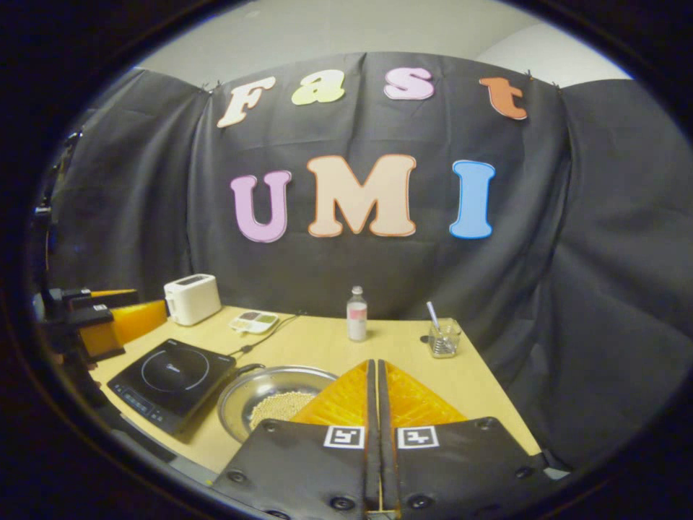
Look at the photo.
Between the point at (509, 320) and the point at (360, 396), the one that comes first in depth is the point at (360, 396).
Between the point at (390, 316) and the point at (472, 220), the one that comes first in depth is the point at (472, 220).
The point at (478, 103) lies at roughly 60.5 centimeters from the camera.
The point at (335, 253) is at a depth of 84.4 centimeters.
